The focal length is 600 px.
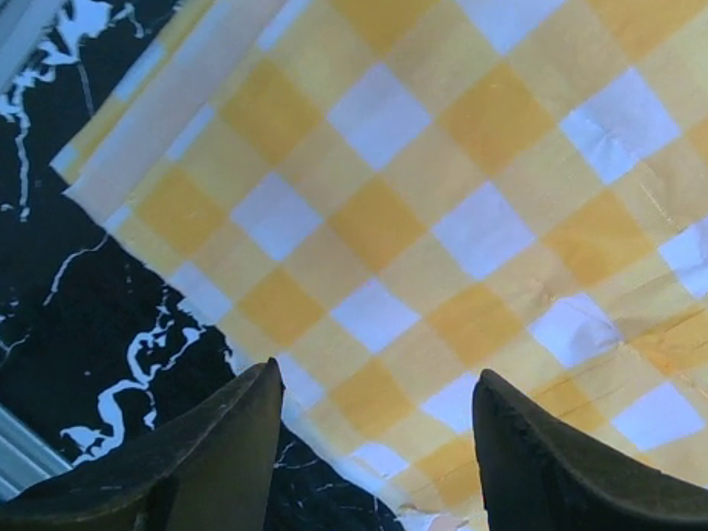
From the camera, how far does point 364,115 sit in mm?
191

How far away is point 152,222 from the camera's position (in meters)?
0.227

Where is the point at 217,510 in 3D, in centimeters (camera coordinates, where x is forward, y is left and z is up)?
(9.4, 2.2, -3.9)

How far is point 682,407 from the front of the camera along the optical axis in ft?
0.679

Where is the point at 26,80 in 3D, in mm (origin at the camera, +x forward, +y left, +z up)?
(217, 114, 64)

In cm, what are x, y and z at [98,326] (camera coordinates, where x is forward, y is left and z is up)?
(25.9, 10.9, -2.6)

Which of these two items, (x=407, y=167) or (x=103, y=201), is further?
(x=103, y=201)

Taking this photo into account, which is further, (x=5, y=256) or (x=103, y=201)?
(x=5, y=256)

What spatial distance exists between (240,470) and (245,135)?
125 millimetres

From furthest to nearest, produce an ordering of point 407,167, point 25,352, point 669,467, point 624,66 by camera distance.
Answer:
1. point 25,352
2. point 669,467
3. point 407,167
4. point 624,66

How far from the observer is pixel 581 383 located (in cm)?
21.2

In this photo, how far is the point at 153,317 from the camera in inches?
9.81

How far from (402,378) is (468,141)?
0.307ft

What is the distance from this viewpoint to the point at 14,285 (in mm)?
260

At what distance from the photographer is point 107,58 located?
0.674ft

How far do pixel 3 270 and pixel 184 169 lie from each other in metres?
0.105

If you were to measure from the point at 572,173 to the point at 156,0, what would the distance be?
0.458 feet

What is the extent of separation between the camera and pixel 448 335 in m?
0.217

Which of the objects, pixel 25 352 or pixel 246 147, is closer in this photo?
pixel 246 147

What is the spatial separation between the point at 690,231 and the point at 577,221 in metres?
0.034

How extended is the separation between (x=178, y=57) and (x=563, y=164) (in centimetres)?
12.7

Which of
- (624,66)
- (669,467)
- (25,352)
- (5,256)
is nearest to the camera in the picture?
(624,66)

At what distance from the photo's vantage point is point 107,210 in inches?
9.06
